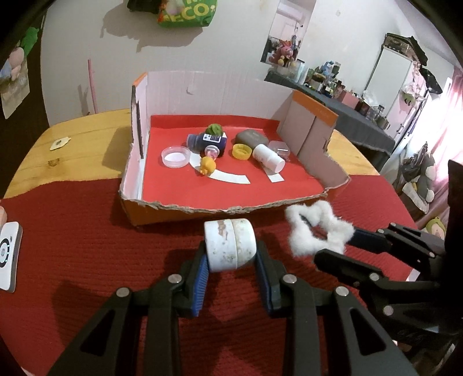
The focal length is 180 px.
- After flipping this image so top swaps with bottom, is the scrunchie located at (318, 231) on the right or left?
- right
- Which side of the scrunchie located at (318, 231) is the dark blue bottle located at (207, 142) on, left or right?
- left
